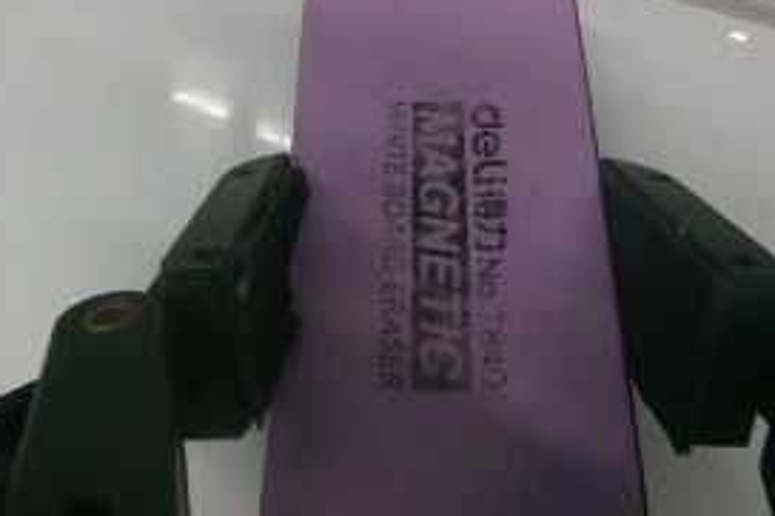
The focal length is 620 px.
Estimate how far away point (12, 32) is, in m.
0.153
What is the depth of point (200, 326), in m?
0.068
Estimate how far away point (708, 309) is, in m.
0.065
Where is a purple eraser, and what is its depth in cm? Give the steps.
Position in the image: (451, 411)
Endpoints: (300, 235), (605, 235)
Apparent size = 605 − 300 = 305 px
Real size ≈ 4.1 cm
Depth = focal length × real size / apparent size = 620 × 4.1 / 305 = 8.3 cm
